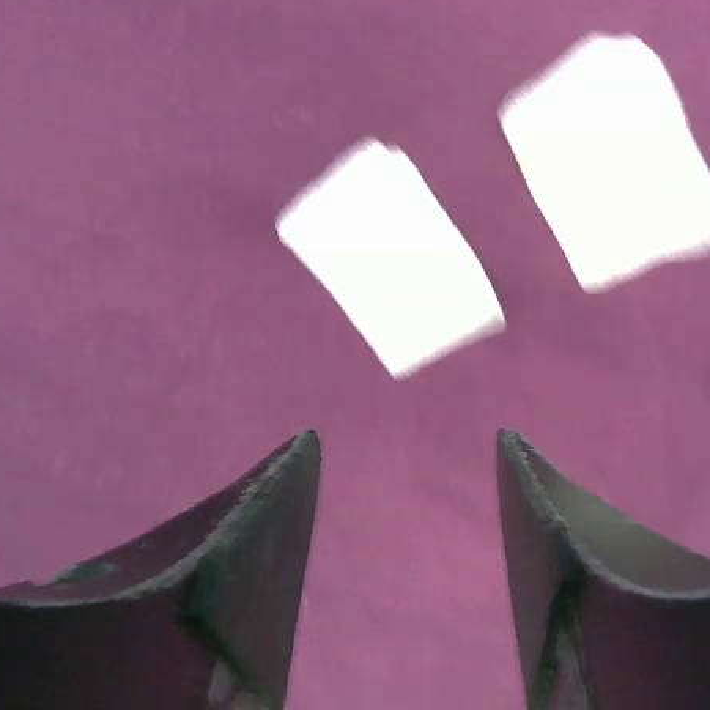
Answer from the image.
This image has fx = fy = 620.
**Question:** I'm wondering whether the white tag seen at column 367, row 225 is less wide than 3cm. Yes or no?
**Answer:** no

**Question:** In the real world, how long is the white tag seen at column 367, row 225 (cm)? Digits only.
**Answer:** 7.3

